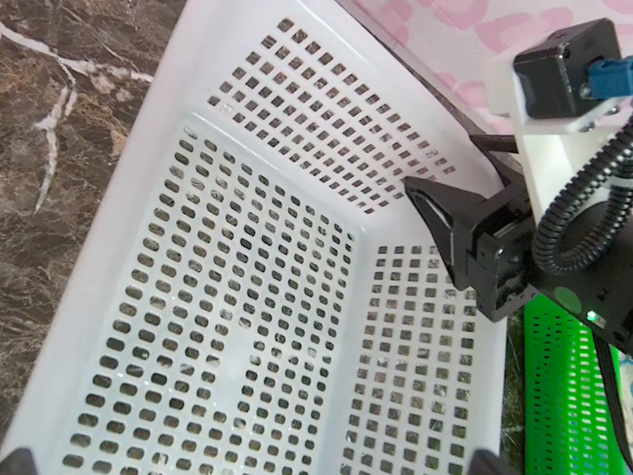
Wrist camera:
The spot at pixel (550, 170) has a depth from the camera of 0.23 meters.
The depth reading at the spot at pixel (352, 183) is 0.35 meters.
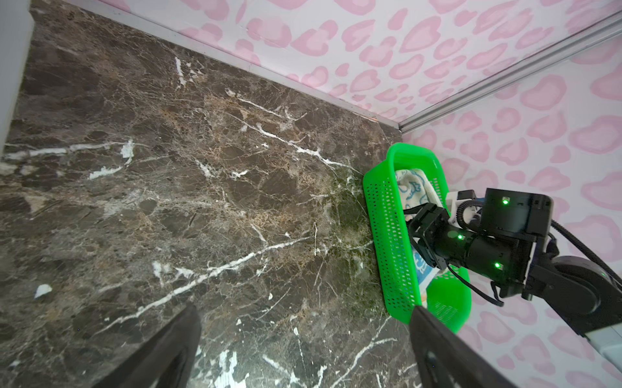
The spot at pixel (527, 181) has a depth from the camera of 0.53 meters.
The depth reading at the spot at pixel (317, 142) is 0.45 meters.
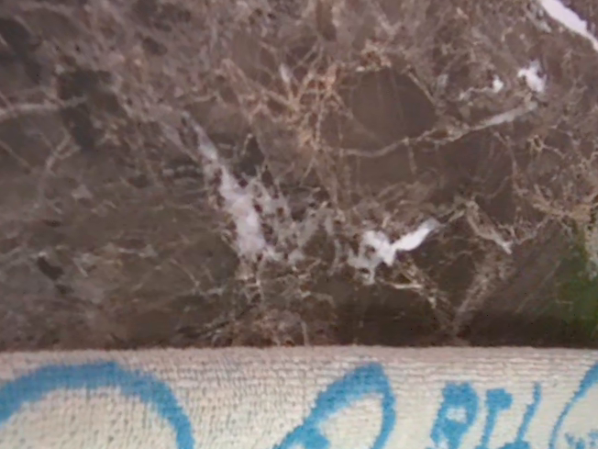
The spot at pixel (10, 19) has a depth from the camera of 0.11 meters.
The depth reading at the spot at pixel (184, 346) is 0.13 meters.
